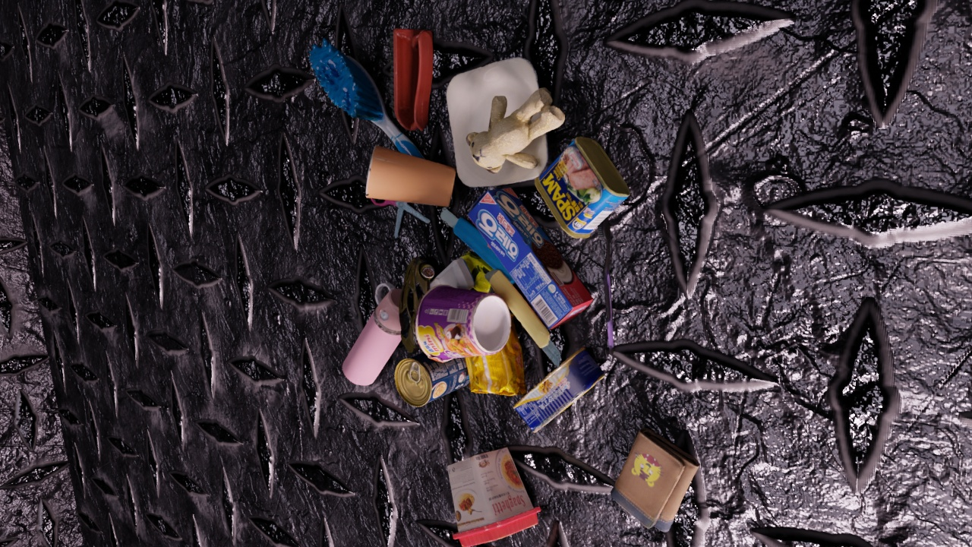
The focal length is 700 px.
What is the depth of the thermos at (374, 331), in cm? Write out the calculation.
Edge pixels: (400, 289), (357, 385)
Physical span parallel to the image plane ≈ 18.0 cm
Apparent span = √((400 − 357)² + (385 − 289)²) = 105 px
Depth = focal length × physical span / apparent span = 700 × 18.0 / 105 = 120.0 cm
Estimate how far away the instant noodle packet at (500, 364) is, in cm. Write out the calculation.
Edge pixels: (513, 324), (513, 396)
Physical span parallel to the image plane ≈ 10.8 cm
Apparent span = 396 − 324 = 72 px
Depth = focal length × physical span / apparent span = 700 × 10.8 / 72 = 105.0 cm
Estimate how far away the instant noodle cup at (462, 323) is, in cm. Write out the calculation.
Edge pixels: (415, 325), (511, 324)
Physical span parallel to the image plane ≈ 13.5 cm
Apparent span = √((511 − 415)² + (325 − 324)²) = 96 px
Depth = focal length × physical span / apparent span = 700 × 13.5 / 96 = 98.4 cm
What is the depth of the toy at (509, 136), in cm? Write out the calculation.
Edge pixels: (547, 90), (476, 163)
Physical span parallel to the image plane ≈ 13.1 cm
Apparent span = √((547 − 476)² + (163 − 90)²) = 102 px
Depth = focal length × physical span / apparent span = 700 × 13.1 / 102 = 89.9 cm
